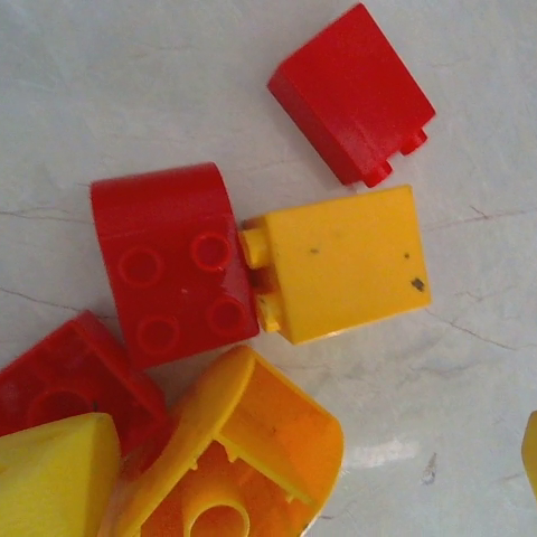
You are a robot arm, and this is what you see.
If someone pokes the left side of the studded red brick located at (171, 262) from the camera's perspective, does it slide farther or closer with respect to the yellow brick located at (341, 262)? closer
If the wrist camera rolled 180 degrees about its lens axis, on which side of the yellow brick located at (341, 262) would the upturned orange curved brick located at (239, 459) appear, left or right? right
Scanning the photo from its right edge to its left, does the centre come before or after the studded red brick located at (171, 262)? before
